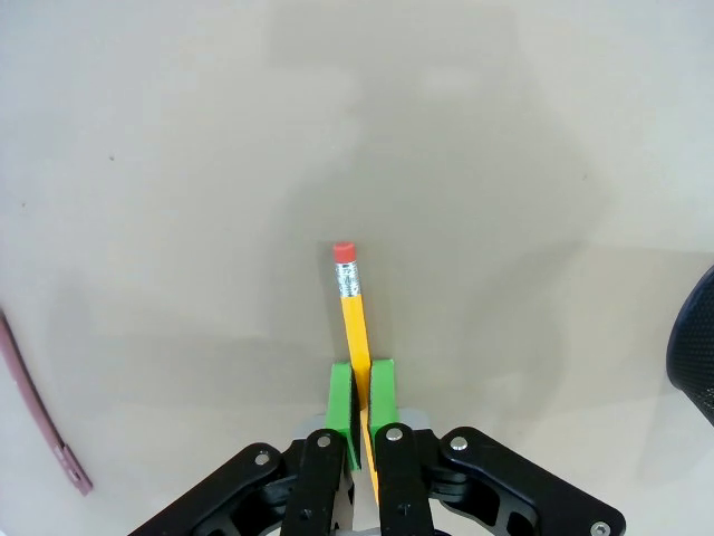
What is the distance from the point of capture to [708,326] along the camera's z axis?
129 mm

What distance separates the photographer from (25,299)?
14.8cm

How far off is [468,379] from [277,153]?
0.372 ft

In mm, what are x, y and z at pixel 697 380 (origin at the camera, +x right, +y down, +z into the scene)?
(154, 47, 134)

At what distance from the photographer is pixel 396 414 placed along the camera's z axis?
121 millimetres

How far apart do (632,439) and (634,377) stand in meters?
0.050

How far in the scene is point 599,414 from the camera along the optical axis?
169 mm

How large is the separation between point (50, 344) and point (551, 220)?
23.0 centimetres

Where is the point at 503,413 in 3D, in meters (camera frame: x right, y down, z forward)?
(0.064, 0.061, 0.167)

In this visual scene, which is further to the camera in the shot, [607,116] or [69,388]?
[69,388]

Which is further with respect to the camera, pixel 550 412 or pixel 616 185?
pixel 550 412

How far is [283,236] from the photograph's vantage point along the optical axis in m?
0.136

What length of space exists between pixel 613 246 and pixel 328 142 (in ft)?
0.369

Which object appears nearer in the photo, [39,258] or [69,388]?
[39,258]

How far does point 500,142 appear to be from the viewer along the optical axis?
0.122m

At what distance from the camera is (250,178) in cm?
12.8

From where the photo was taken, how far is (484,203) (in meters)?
0.130

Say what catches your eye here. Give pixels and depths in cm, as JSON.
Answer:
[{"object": "pencil", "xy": [354, 318], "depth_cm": 14.2}]
